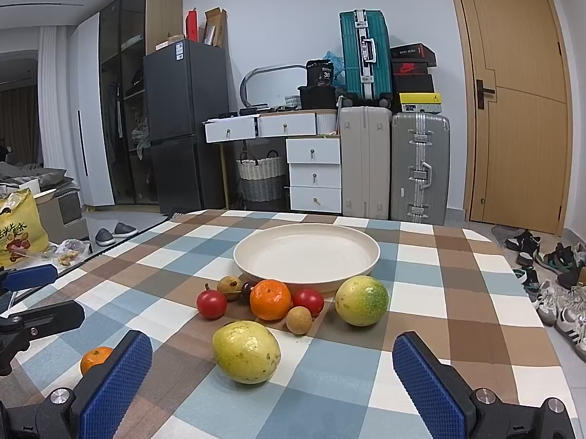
The translation of the tomato at [307, 297] that puts it where the brown fruit at [299, 320] is, in camera coordinates, is 1 centimeter left, 2 centimeters down and 3 centimeters back.
the depth move for the plate at [318, 256] to reach the brown fruit at [299, 320], relative to the camera, is closer
toward the plate at [318, 256], the camera-relative depth direction for the orange at [270, 297]: farther
